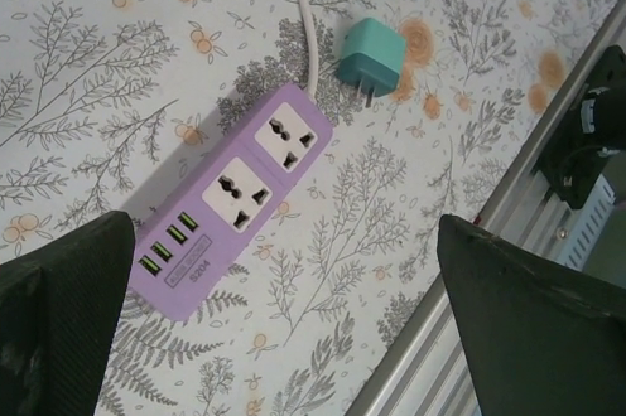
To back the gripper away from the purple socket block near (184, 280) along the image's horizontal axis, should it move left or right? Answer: right
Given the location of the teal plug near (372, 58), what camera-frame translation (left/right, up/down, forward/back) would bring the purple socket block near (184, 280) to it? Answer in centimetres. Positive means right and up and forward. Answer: (12.0, 14.0, 8.1)
